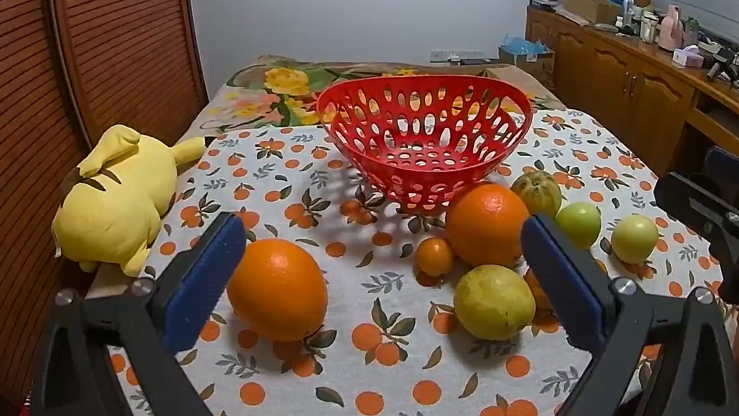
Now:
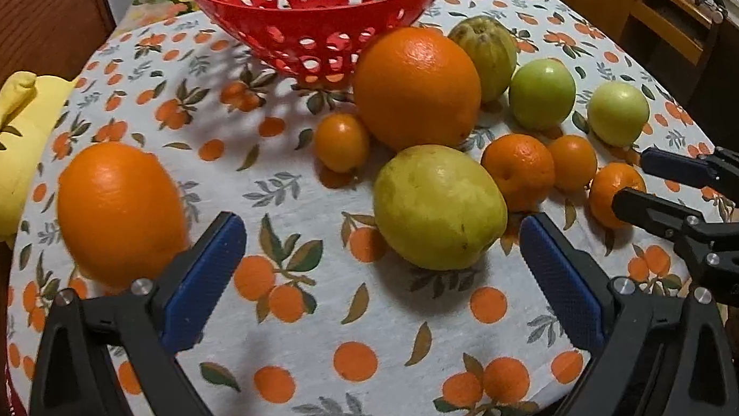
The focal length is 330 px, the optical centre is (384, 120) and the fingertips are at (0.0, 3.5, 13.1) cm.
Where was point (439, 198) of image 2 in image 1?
[495, 297]
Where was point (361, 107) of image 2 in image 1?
[449, 234]
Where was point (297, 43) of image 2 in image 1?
[407, 184]
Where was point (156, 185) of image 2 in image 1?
[312, 272]
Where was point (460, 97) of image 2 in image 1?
[516, 235]
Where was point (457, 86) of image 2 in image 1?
[516, 228]
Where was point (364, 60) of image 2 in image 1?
[455, 206]
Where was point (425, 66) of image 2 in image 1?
[496, 215]
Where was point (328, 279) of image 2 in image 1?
[417, 342]
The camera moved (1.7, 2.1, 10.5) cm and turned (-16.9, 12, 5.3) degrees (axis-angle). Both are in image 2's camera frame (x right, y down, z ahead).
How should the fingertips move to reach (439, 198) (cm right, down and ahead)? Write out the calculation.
Same point in image 1: (495, 297)
Lens distortion: too large to triangulate
Estimated depth ≈ 13.1 cm
Right of the camera = (x − centre x) × depth / focal length = (439 − 384) × 13.1 / 330 = 2.2 cm
Down from the camera = (y − centre y) × depth / focal length = (198 − 120) × 13.1 / 330 = 3.1 cm
From the fingertips = (right, down, depth) − fingertips = (2.2, 3.1, 13.1) − (0.0, 3.5, 13.1) = (2.2, -0.4, 0.0) cm
Would closing now pinch that exact spot? maybe
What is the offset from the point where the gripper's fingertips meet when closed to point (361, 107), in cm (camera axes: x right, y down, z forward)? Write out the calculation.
Same point in image 1: (449, 234)
Lens distortion: too large to triangulate
Estimated depth ≈ 19.1 cm
Right of the camera = (x − centre x) × depth / focal length = (361 − 384) × 19.1 / 330 = -1.3 cm
Down from the camera = (y − centre y) × depth / focal length = (107 − 120) × 19.1 / 330 = -0.8 cm
From the fingertips = (right, down, depth) − fingertips = (-1.3, -0.8, 19.1) − (0.0, 3.5, 13.1) = (-1.3, -4.3, 6.0) cm
Would closing now pinch that exact spot? no
